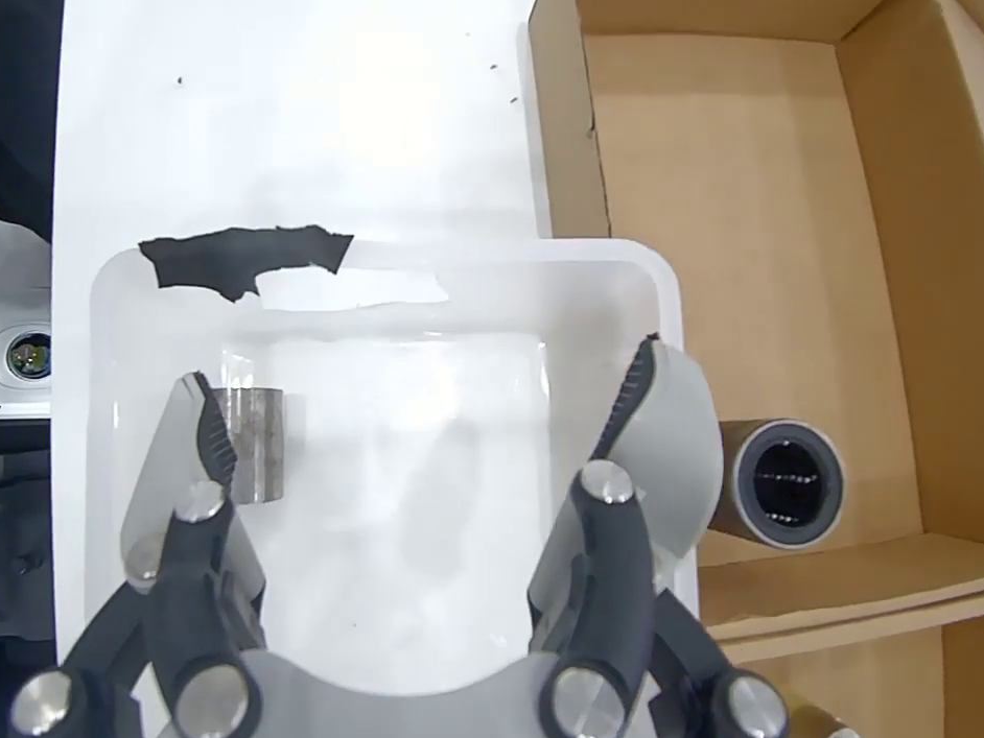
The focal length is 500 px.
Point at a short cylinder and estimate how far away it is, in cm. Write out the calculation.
Location: (257, 448)
Edge pixels: (247, 387), (260, 504)
Size in the image = sqrt((260 - 247)^2 + (504 - 387)^2) = 118 px
True size: about 5.1 cm
Depth = focal length * true size / size in the image = 500 * 5.1 / 118 = 21.6 cm
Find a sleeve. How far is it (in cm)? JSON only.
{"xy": [779, 485], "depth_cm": 20.3}
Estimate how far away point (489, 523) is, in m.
0.252
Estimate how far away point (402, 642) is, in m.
0.243
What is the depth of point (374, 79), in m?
0.278
